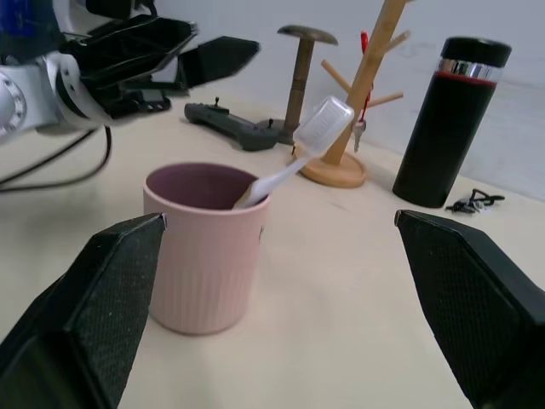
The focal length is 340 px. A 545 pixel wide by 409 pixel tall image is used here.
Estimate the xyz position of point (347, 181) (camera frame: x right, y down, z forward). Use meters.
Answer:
(0.122, -0.033, 0.516)

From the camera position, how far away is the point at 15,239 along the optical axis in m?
0.28

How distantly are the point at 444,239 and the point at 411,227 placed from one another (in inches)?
0.66

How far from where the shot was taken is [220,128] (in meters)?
0.62

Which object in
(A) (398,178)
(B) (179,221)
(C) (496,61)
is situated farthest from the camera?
(A) (398,178)

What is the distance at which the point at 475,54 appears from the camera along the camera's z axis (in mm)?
424

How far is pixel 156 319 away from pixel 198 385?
0.06 metres

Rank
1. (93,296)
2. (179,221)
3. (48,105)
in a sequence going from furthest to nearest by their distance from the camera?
1. (48,105)
2. (179,221)
3. (93,296)

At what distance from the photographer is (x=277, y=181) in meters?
0.22

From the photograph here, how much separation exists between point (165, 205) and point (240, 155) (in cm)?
38.3

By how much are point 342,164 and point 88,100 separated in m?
0.40

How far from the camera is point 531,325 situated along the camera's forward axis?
2.25 inches

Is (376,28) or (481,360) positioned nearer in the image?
(481,360)

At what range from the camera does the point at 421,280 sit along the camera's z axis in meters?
0.09

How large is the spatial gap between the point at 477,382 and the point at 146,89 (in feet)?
0.83

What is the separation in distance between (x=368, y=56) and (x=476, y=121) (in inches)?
6.77

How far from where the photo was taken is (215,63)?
256mm

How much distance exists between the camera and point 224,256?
204mm

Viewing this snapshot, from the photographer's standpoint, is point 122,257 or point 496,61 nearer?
point 122,257

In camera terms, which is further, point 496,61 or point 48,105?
point 496,61

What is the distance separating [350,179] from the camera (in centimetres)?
52.1

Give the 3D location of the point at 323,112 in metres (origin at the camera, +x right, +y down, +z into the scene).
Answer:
(0.033, -0.055, 0.206)

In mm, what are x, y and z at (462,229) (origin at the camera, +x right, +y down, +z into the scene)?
(45, 6, 77)
